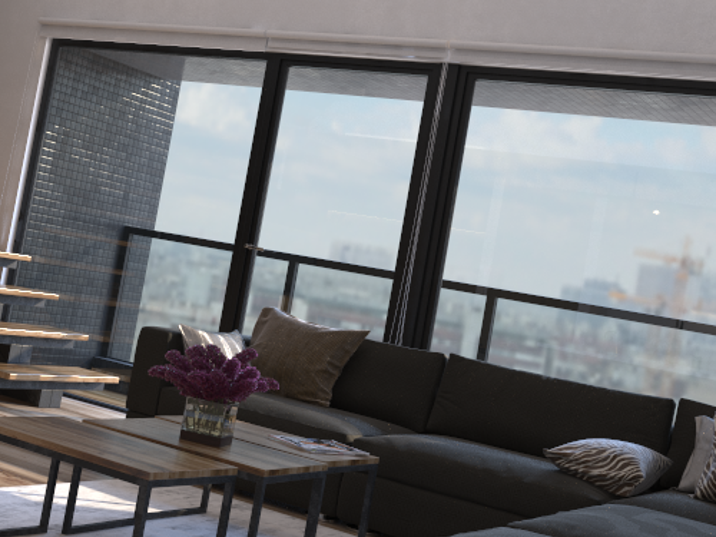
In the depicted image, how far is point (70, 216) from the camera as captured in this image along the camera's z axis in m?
7.23

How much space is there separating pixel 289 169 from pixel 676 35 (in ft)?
6.69

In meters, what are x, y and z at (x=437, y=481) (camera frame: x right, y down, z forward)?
(0.28, 0.77, 4.69)

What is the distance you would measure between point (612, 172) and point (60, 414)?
2.94 meters

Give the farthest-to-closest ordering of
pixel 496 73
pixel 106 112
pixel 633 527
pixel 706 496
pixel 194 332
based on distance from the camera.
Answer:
pixel 106 112
pixel 496 73
pixel 194 332
pixel 706 496
pixel 633 527

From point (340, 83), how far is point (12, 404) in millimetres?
2351

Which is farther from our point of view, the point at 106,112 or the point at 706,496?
the point at 106,112

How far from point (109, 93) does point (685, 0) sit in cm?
323

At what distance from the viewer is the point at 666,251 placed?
572cm

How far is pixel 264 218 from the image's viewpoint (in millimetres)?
6661

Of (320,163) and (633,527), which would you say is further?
(320,163)

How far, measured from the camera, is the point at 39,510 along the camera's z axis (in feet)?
13.4

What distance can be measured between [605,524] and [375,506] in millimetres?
1306

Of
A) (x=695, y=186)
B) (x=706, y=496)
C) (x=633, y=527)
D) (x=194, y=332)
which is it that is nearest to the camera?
(x=633, y=527)

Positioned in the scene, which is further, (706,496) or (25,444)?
(706,496)

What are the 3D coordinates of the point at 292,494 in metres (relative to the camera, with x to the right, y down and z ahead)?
(-0.25, 0.87, 4.96)

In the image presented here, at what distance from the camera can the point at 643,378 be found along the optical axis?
572 cm

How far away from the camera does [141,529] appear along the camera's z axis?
3.16 metres

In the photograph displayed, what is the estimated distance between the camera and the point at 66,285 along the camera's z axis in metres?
7.19

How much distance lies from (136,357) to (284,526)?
3.65 feet

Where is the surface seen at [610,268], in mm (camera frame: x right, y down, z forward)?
(1118, -5, 5824)

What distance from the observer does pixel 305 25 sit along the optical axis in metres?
6.56

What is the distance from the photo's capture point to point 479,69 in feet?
20.2
